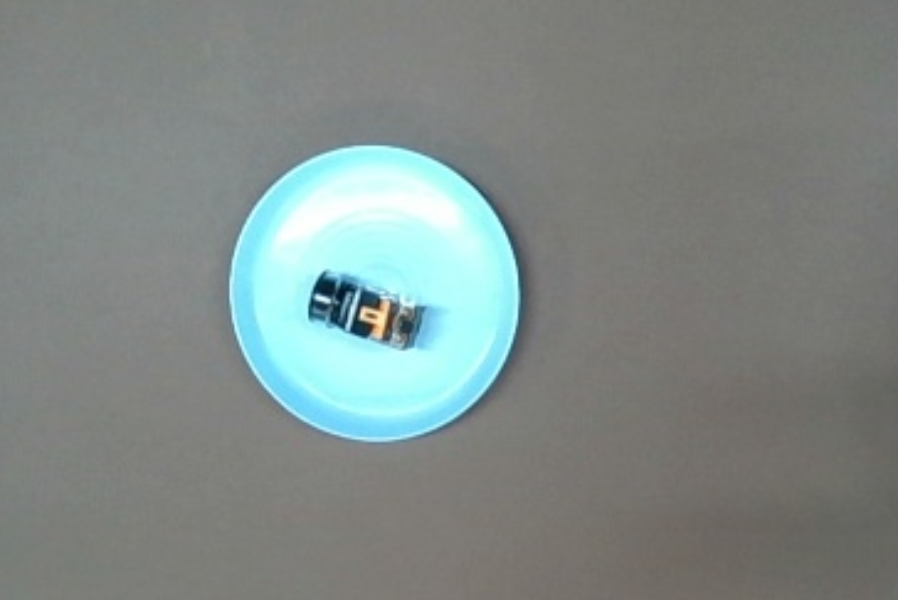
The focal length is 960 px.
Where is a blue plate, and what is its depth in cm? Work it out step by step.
Pixel: (388, 218)
Endpoints: (374, 146), (374, 440)
Size in pixels = 440 − 146 = 294 px
Physical size ≈ 18.5 cm
Distance from the camera = focal length × physical size ÷ size in pixels = 960 × 18.5 ÷ 294 = 60.4 cm
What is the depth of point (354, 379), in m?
0.628
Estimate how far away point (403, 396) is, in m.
0.627
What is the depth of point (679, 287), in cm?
61.2
